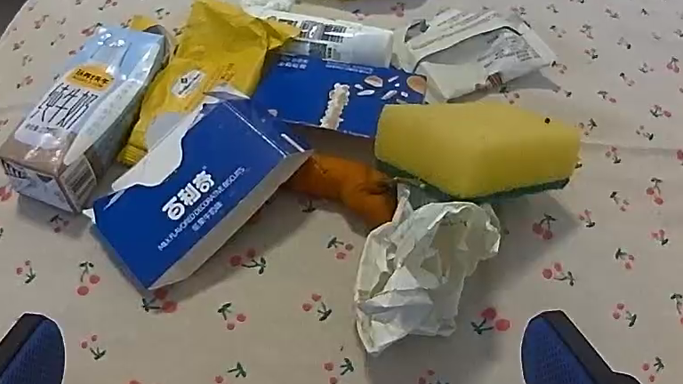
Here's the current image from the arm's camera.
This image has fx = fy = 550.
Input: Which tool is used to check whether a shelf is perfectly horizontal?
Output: A spirit level
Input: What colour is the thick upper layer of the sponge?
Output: The thick upper layer of the sponge is yellow.
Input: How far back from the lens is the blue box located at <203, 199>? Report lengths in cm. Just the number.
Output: 25.0
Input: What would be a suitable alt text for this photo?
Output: Packets, cartons, a sponge and crumpled paper lie in a heap on a cherry-patterned tablecloth.
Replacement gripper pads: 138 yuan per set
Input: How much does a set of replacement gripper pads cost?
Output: A set of replacement gripper pads costs 138 yuan.
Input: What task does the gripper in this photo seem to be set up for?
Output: It seems to be set up to pick up or clear away the pile of clutter on the table.
